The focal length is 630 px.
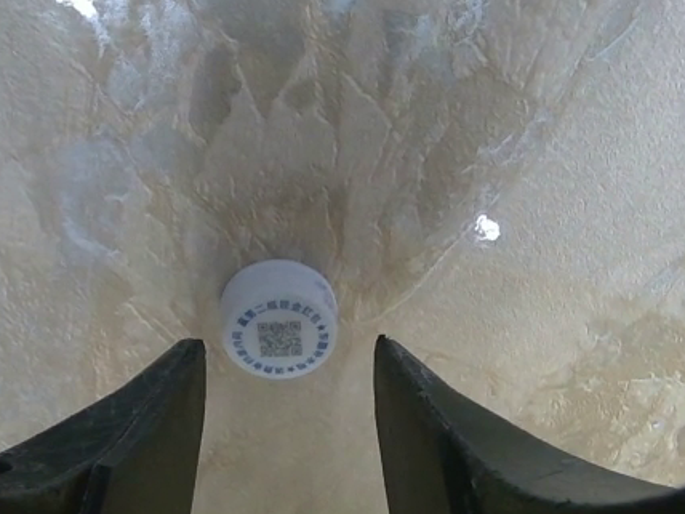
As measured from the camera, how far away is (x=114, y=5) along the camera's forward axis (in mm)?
123

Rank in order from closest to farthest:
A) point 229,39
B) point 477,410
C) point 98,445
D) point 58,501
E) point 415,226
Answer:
point 58,501, point 98,445, point 477,410, point 229,39, point 415,226

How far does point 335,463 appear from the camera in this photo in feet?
0.670

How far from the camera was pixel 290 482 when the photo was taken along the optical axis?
0.208m

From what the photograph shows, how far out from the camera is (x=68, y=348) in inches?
6.64

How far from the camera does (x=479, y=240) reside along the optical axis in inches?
6.35

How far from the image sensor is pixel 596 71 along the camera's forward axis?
0.140 metres

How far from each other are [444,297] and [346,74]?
0.066m

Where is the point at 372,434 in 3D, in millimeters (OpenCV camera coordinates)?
(9, 56, 197)

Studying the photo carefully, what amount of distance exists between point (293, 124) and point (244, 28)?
0.075ft

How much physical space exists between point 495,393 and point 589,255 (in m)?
0.051

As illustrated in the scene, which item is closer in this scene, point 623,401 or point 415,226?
point 415,226

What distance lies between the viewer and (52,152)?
0.453 feet

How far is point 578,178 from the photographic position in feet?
0.506

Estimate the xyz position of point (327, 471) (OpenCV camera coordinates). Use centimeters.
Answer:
(-0.5, 7.1, 20.6)

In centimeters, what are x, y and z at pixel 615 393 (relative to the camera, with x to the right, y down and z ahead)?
(8.3, 4.1, 19.6)

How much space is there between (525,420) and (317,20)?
137mm

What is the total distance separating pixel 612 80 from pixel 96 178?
4.60 inches

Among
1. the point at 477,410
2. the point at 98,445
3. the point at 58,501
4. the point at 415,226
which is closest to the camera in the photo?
the point at 58,501

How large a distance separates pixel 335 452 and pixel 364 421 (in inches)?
0.64

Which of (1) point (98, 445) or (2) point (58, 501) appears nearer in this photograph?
(2) point (58, 501)

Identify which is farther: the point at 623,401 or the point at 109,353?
the point at 623,401

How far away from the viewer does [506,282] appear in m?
0.169
